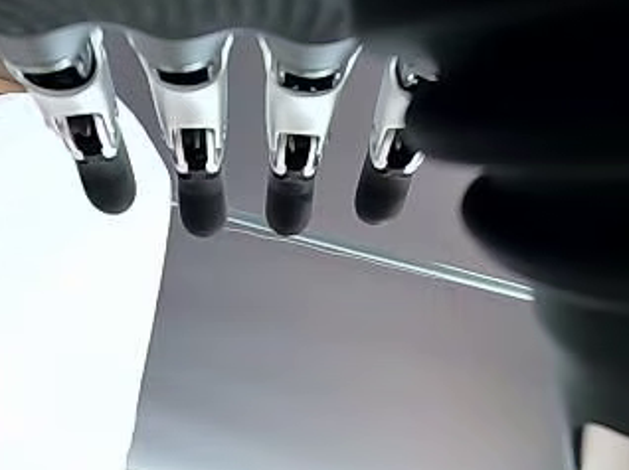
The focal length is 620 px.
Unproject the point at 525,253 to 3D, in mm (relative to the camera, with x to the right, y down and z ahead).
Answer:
(21, 2, 65)

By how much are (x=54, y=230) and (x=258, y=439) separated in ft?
3.807

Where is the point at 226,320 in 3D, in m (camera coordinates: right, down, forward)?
(-0.223, 0.216, 1.539)

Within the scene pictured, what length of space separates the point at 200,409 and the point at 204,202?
1.528 m

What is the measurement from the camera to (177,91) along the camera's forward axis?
0.137 meters

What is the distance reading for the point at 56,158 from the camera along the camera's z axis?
2.273ft

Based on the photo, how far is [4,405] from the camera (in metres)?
0.407

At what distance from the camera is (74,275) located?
1.838ft

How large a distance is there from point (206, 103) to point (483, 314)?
1463 millimetres

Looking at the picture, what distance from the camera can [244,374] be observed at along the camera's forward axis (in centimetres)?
155.8

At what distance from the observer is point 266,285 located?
1513mm

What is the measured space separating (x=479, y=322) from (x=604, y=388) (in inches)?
59.92

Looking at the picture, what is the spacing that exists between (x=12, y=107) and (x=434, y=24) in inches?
29.88

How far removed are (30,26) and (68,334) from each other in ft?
1.603

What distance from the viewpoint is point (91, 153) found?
0.148 meters

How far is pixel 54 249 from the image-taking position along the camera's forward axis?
0.551 m

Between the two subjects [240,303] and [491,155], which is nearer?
[491,155]

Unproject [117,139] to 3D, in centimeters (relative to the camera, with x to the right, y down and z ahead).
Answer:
(-4.7, -2.2, 15.2)

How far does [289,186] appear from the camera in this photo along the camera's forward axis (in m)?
0.171
